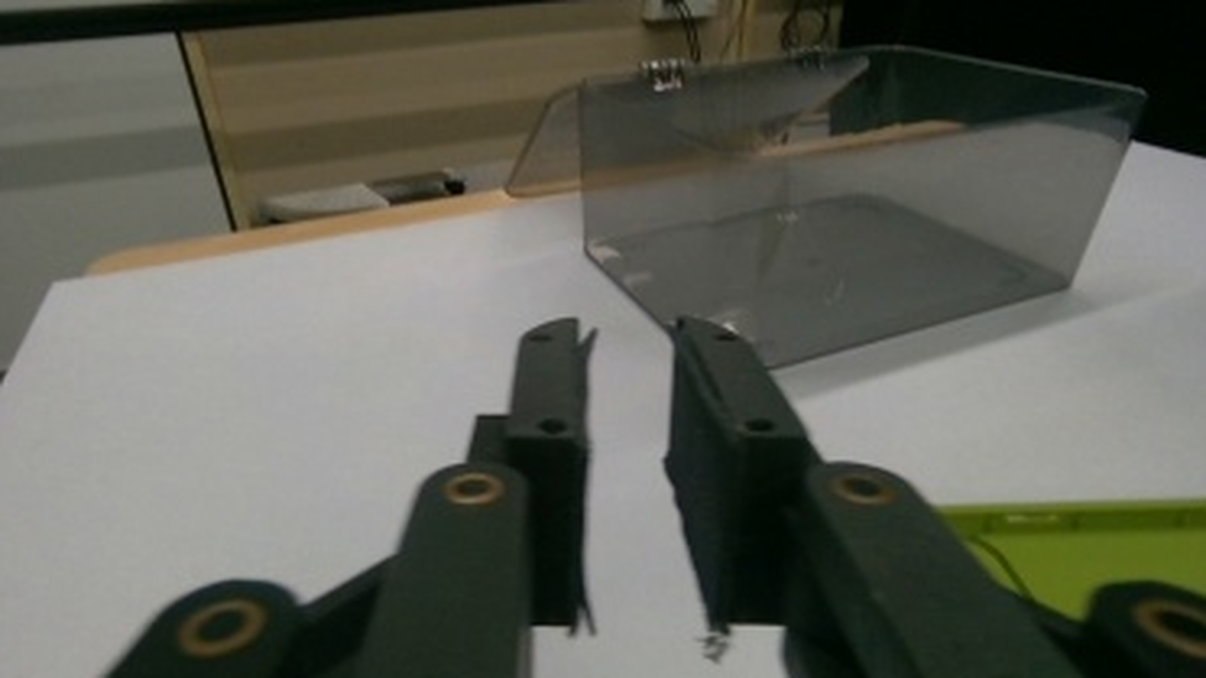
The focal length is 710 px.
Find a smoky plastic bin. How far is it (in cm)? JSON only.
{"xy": [844, 199], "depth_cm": 27.8}
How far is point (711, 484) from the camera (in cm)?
8.3
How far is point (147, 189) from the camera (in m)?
1.314
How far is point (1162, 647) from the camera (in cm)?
5.2
